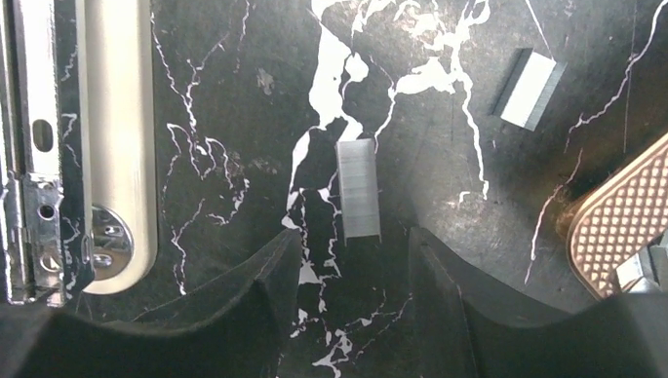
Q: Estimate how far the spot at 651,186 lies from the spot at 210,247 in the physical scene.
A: 0.137 m
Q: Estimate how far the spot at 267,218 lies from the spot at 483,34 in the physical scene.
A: 0.096 m
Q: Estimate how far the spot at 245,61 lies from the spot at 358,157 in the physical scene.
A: 0.048 m
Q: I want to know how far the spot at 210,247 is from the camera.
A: 0.157 m
